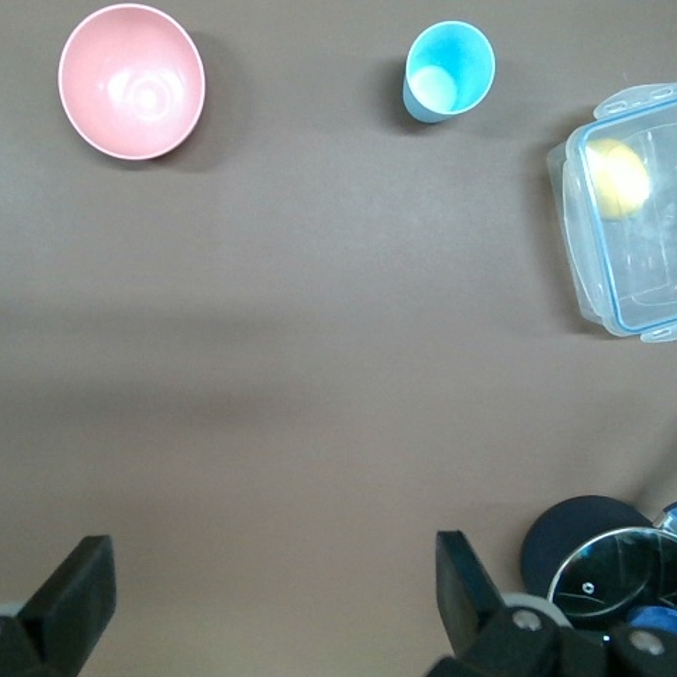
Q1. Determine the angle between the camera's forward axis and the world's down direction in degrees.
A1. 10 deg

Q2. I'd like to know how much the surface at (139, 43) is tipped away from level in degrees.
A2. 34 deg

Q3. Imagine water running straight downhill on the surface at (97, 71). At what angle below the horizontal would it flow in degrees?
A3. 40 deg

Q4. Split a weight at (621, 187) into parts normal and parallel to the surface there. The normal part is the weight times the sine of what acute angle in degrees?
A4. 87 deg

